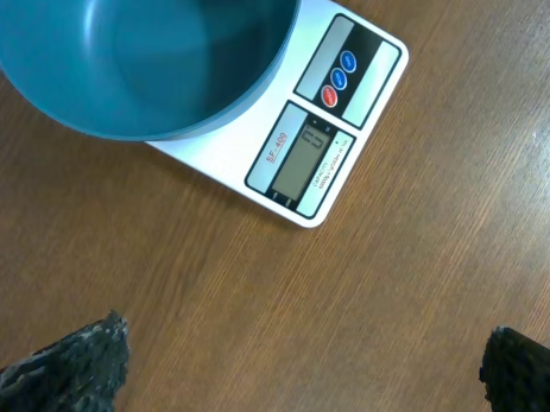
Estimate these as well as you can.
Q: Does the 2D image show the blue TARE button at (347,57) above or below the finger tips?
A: Above.
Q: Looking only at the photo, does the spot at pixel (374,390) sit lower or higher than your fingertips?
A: Lower.
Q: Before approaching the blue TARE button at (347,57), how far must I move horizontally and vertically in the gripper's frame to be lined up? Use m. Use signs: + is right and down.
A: [0.026, -0.048]
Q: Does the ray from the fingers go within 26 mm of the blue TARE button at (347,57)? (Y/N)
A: N.
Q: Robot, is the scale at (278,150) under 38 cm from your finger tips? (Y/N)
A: Y.
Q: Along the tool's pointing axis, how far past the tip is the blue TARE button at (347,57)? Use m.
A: 0.226
